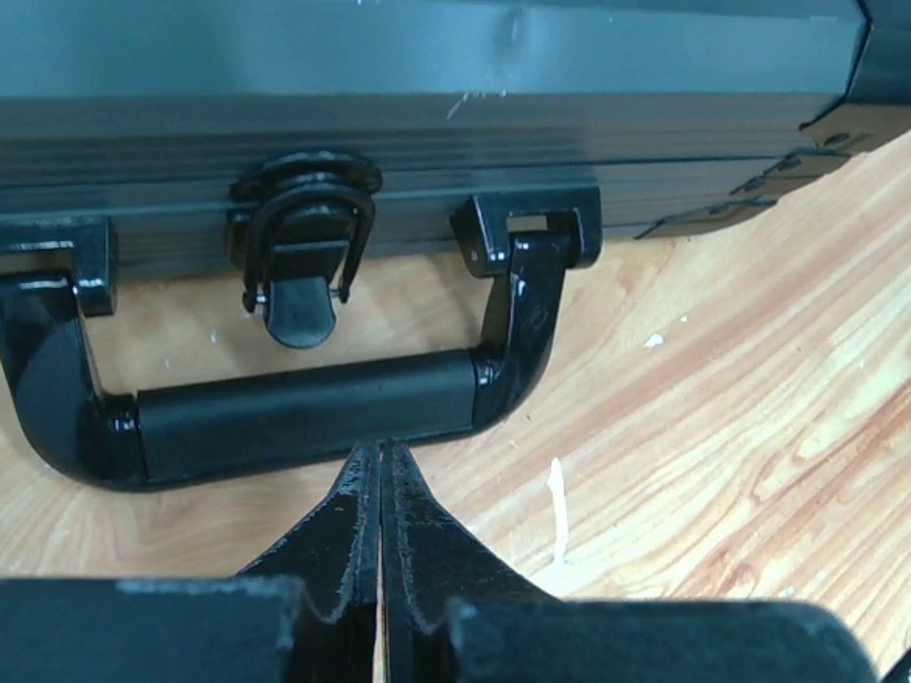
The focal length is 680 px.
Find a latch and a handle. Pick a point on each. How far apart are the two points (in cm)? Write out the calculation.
Latch: pixel (296, 235), depth ≈ 14.6 cm
Handle: pixel (168, 437), depth ≈ 16.2 cm
Gap in the image plane ≈ 5.6 cm
Depth gap = 16.2 − 14.6 = 1.6 cm
Distance = √(gap in the image plane² + depth gap²) = √(5.6² + 1.6²) = 5.8 cm
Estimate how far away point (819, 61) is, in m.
0.146
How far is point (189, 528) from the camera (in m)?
0.179
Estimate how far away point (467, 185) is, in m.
0.161
